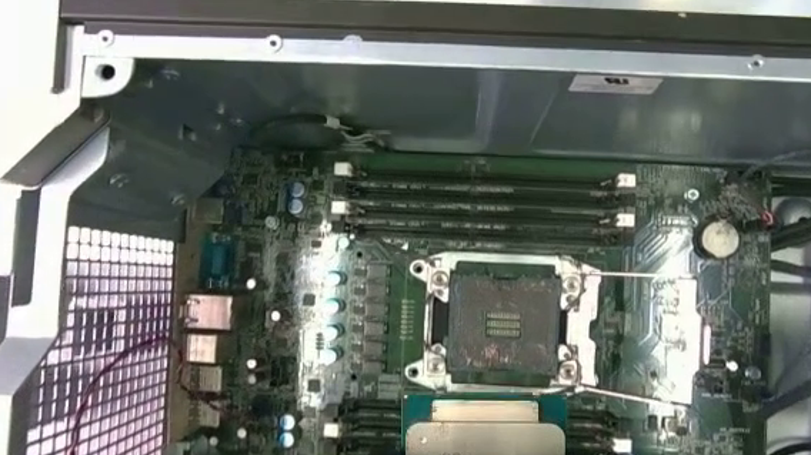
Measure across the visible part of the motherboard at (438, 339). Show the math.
Actual size ~ 30.3 cm
Endpoints: (184, 339), (767, 341)
Apparent size = sqrt((767 - 184)**2 + (341 - 339)**2) = 583 px
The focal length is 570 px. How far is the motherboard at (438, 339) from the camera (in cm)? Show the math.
Depth = focal length * actual size / apparent size = 570 * 30.3 / 583 = 29.6 cm
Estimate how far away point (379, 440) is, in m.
0.301
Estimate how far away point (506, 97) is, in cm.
21.5
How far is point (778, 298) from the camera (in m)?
0.318
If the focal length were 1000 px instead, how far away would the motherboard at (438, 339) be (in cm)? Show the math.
Depth = focal length * actual size / apparent size = 1000 * 30.3 / 583 = 52.0 cm
